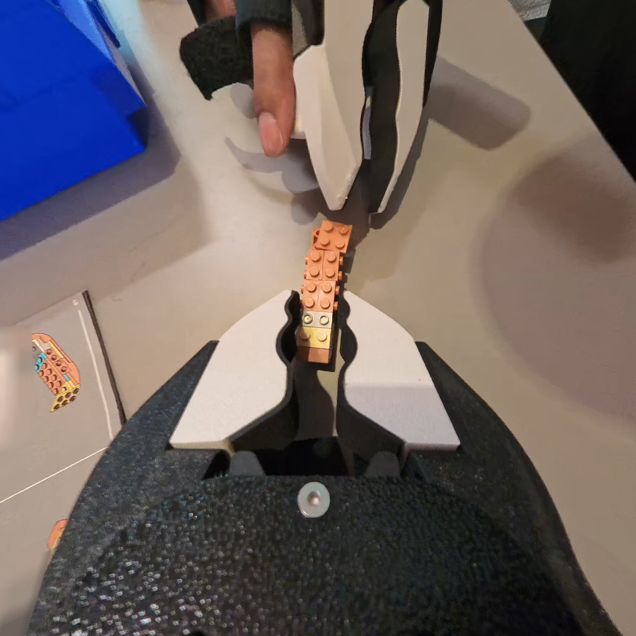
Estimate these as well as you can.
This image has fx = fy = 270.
Give me the depth of pixel <336, 170>. Use a full sentence.
Answer:
Seen from the camera, pixel <336, 170> lies at a depth of 4.6 inches.
Checking: how far is pixel <561, 118> from my camera right now? Tell me briefly.
Answer:
Pixel <561, 118> lies at roughly 6.6 inches from the camera.
Out of pixel <593, 210> and pixel <368, 306>, which is closer in? Use a full sentence.
Answer:
When pixel <593, 210> and pixel <368, 306> are compared by distance to the camera, the closer is pixel <368, 306>.
